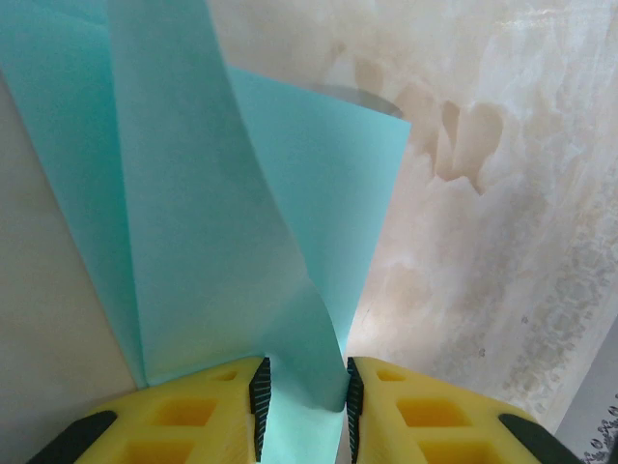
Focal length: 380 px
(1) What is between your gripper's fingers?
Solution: The edge of a turquoise sheet that looks like paper is between my fingers.
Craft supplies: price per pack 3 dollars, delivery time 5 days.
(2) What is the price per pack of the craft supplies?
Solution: The price per pack is 3 dollars.
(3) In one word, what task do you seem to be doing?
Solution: Folding
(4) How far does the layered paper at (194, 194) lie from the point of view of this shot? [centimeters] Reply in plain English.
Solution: Approximately 6.4 cm.
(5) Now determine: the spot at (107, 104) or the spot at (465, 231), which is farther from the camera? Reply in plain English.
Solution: The spot at (465, 231), I'd say.
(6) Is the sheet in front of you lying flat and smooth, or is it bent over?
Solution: It is bent over on itself.
